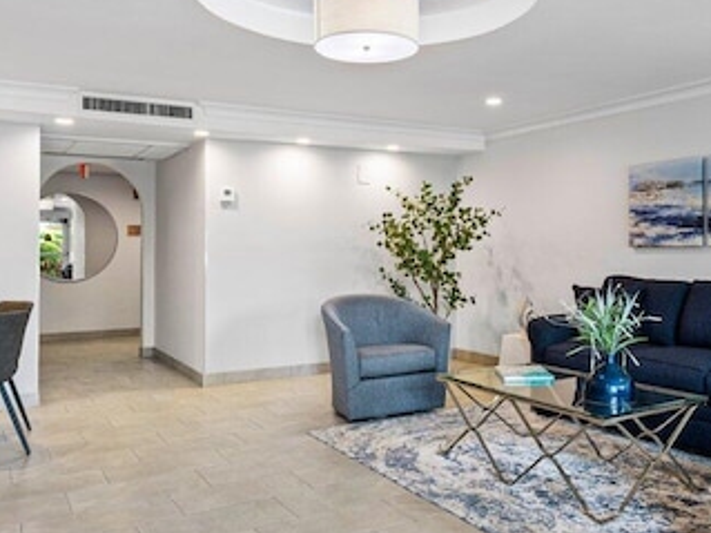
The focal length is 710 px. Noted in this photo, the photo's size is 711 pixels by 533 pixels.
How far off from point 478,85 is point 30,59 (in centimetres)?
301

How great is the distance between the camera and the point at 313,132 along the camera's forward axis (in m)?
6.56

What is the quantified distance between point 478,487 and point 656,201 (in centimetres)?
299

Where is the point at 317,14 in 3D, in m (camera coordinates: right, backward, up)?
(-0.17, -3.46, 1.21)

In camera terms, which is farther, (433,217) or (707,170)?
(433,217)

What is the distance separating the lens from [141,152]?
7.77 metres

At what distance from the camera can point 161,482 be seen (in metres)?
3.99

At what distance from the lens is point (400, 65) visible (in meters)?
4.75

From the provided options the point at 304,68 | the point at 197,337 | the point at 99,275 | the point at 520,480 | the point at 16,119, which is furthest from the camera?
the point at 99,275

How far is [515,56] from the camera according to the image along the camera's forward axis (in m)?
4.46

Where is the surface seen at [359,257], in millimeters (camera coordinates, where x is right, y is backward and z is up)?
(68, -7349, 93)

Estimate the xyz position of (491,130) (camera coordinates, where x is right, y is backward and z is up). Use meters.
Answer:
(1.40, -7.19, 1.39)

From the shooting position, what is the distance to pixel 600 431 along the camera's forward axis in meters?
4.70

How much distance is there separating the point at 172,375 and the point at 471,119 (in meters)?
3.88

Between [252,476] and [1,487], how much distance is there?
1.31 metres

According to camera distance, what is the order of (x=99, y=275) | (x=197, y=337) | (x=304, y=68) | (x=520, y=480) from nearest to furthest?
(x=520, y=480), (x=304, y=68), (x=197, y=337), (x=99, y=275)

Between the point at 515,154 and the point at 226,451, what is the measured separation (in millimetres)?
4130

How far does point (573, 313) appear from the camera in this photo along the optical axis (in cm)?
380

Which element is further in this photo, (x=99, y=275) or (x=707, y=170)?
(x=99, y=275)

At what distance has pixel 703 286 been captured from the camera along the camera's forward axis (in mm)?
4867

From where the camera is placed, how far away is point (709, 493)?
3.45 meters

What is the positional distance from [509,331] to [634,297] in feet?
8.06

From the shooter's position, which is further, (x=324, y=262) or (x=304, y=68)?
(x=324, y=262)
